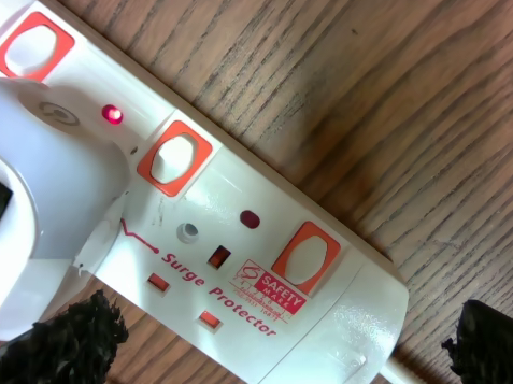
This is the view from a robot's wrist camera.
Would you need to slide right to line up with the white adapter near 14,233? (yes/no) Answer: no
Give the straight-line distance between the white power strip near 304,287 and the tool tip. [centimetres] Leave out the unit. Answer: 2.4
